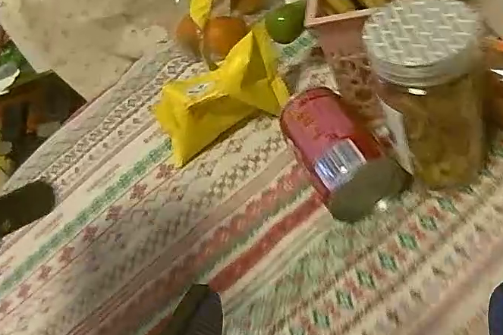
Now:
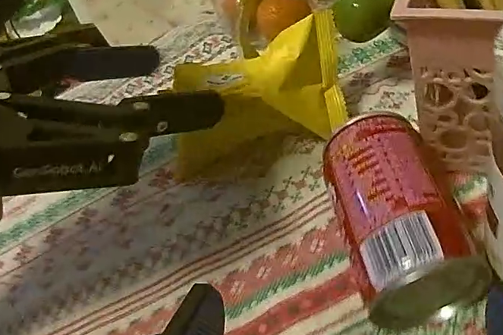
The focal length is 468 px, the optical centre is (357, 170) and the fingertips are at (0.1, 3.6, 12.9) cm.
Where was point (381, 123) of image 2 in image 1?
[313, 93]
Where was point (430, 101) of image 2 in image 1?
[343, 73]
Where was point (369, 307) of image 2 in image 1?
[330, 208]
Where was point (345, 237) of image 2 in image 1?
[305, 169]
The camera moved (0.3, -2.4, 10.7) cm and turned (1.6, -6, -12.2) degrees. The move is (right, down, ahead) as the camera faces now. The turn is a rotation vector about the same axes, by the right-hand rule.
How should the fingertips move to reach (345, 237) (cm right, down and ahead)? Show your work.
Same point in image 1: (305, 169)
Lens distortion: small
Without the rotation = (305, 169) rotated by (-1.6, 6, 12.2) degrees = (354, 176)
Parallax in y = 176 - 237 = -61 px
Pixels from centre = 176 - 170 = 6 px
Depth = (focal length × move down - pixels from centre × move ahead) / parallax = (468 × (-2.4) - 6 × 10.7) / (-61) = (-1123.2 - 64.2) / (-61) = -1187.4 / (-61) = 19.5 cm
Right of the camera = (x - centre x) × depth / focal length = (345 - 357) × 19.5 / 468 = -0.5 cm
Down from the camera = (y - centre y) × depth / focal length = (237 - 170) × 19.5 / 468 = 2.8 cm
From the fingertips = (right, down, depth) - fingertips = (-0.5, 2.8, 19.5) - (0.1, 3.6, 12.9) = (-0.6, -0.8, 6.6) cm
Would the fingertips close on that exact spot? no
